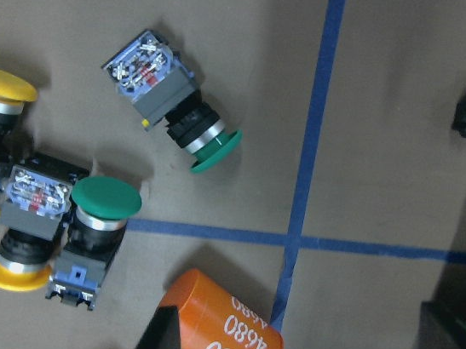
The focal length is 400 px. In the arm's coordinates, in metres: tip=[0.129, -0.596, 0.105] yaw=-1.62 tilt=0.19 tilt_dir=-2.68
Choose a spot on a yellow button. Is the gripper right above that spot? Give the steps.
Yellow button: pixel (6, 85)
Going straight down, the gripper lands at: (268, 209)
Gap right in the picture ≈ -0.141 m
Gap up in the picture ≈ 0.089 m
Picture right, in the arm's axes = (cos(yaw), sin(yaw)) = (cos(-1.62), sin(-1.62)) = (-0.049, -0.999)
Picture up, in the arm's axes = (-sin(yaw), cos(yaw)) = (0.999, -0.049)
Move = gap right × picture right + gap up × picture up = -0.141 × (-0.049, -0.999) + 0.089 × (0.999, -0.049) = (0.096, 0.136) m
New position = tip + move = (0.129, -0.596) + (0.096, 0.136) = (0.225, -0.460) m
Distance to move = √(0.096² + 0.136²) = 0.166 m
Lined up (within 0.02 m)? 0.166 ≥ 0.02, so no
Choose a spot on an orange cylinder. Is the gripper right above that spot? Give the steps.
Orange cylinder: pixel (222, 334)
Going straight down, the gripper lands at: (268, 209)
Gap right in the picture ≈ -0.035 m
Gap up in the picture ≈ -0.070 m
Picture right, in the arm's axes = (cos(yaw), sin(yaw)) = (cos(-1.62), sin(-1.62)) = (-0.049, -0.999)
Picture up, in the arm's axes = (-sin(yaw), cos(yaw)) = (0.999, -0.049)
Move = gap right × picture right + gap up × picture up = -0.035 × (-0.049, -0.999) + (-0.070) × (0.999, -0.049) = (-0.068, 0.038) m
New position = tip + move = (0.129, -0.596) + (-0.068, 0.038) = (0.061, -0.558) m
Distance to move = √((-0.068)² + 0.038²) = 0.078 m
Lined up (within 0.02 m)? 0.078 ≥ 0.02, so no
